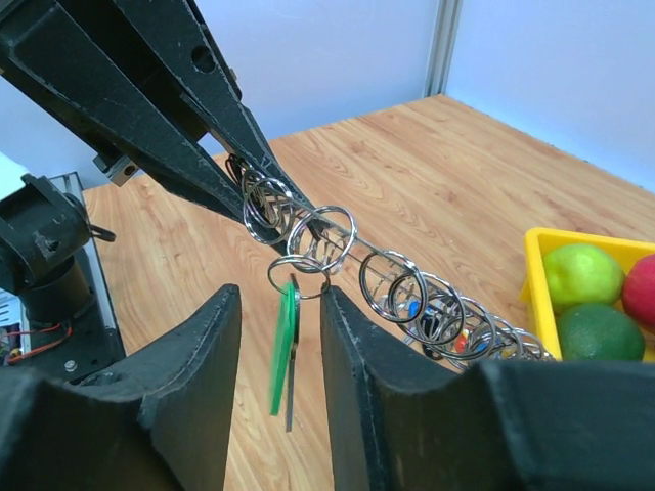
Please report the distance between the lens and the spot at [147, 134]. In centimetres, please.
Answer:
14.9 centimetres
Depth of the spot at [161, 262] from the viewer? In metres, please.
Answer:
0.514 metres
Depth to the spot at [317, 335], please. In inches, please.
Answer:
17.4 inches
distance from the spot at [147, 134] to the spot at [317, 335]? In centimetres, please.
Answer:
32.4 centimetres
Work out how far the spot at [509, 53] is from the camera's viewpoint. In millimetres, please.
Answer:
791 millimetres
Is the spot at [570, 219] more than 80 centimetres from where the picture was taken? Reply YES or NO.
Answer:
NO
